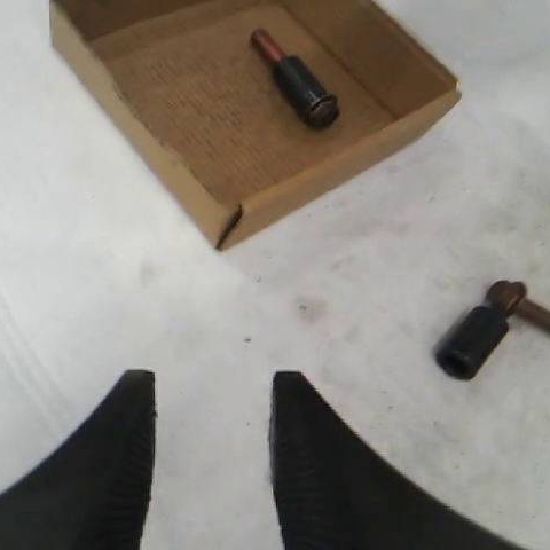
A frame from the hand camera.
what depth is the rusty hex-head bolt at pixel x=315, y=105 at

30.0cm

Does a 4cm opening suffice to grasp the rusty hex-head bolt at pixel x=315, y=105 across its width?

yes

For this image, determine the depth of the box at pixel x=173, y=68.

31.1cm

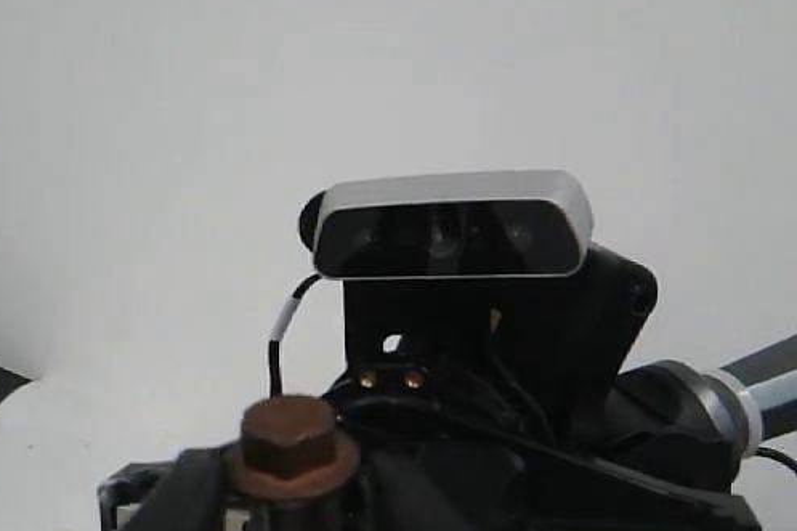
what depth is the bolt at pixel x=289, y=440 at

11.2cm

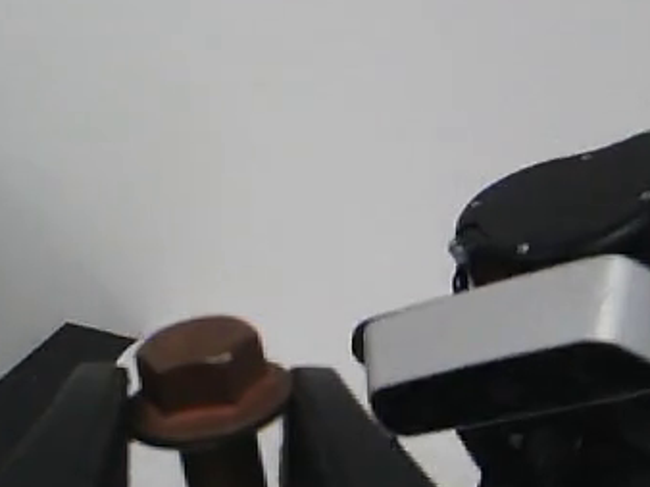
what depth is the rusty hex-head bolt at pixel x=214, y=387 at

10.6cm

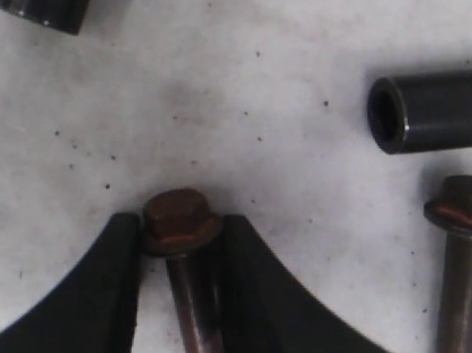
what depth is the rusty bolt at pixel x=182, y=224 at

10.6cm

